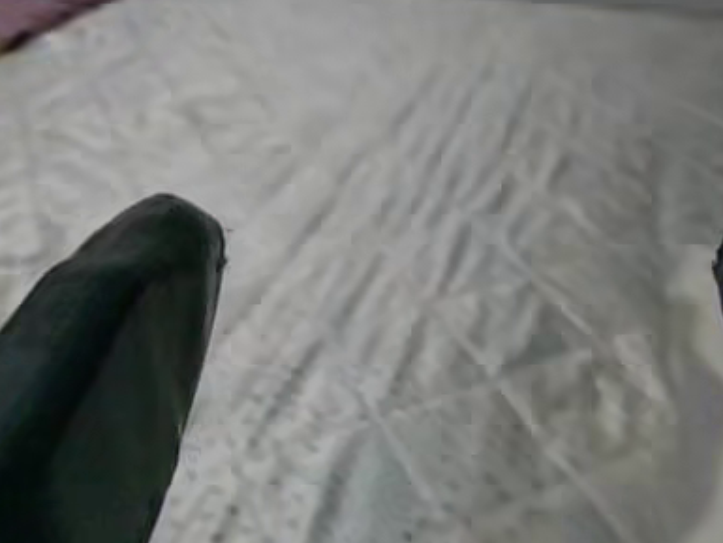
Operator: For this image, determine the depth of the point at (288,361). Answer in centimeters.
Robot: Around 59.4 cm.
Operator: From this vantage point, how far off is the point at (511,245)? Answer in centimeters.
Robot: The point at (511,245) sits about 69.7 cm away.
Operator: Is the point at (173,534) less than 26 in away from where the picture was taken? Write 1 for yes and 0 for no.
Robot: 1
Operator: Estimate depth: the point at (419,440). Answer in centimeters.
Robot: Around 53.0 cm.
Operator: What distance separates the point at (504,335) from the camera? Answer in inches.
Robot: Close to 23.9 in.
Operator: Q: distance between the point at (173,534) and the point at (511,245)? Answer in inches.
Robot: 14.8 in
